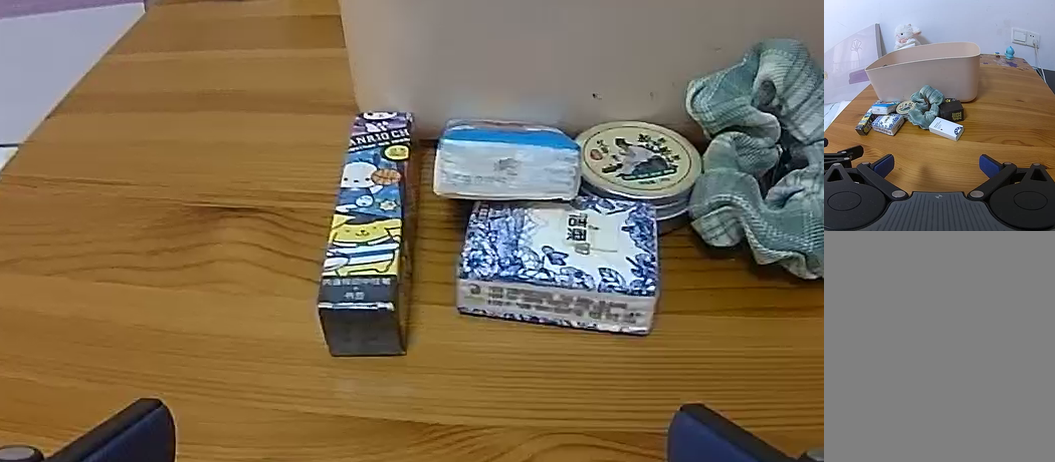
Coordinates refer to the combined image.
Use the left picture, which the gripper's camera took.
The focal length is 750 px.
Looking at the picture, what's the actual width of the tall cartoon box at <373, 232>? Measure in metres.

0.026 m.

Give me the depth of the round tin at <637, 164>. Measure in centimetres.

27.9 cm.

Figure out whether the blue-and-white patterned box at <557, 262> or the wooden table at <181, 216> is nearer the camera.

The blue-and-white patterned box.

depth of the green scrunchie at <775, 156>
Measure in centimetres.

26.5 cm.

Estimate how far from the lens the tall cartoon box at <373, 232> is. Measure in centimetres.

24.4 cm.

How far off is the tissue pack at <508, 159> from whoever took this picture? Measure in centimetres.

24.6 cm.

